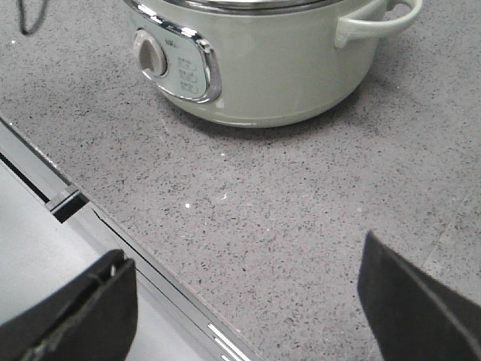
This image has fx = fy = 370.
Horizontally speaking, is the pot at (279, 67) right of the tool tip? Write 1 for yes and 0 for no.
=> 1
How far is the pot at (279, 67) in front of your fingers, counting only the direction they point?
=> Estimated 0.200 meters.
